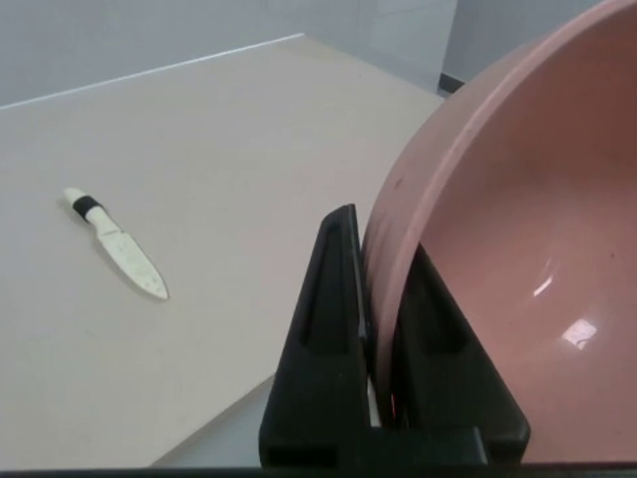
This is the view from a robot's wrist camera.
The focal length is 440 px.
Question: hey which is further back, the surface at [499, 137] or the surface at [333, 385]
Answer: the surface at [499, 137]

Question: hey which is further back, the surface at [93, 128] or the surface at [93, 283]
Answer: the surface at [93, 128]

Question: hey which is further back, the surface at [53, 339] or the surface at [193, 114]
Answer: the surface at [193, 114]

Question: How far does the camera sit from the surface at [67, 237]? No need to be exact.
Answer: 45 cm

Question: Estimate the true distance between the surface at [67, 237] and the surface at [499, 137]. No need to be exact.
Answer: 45 cm

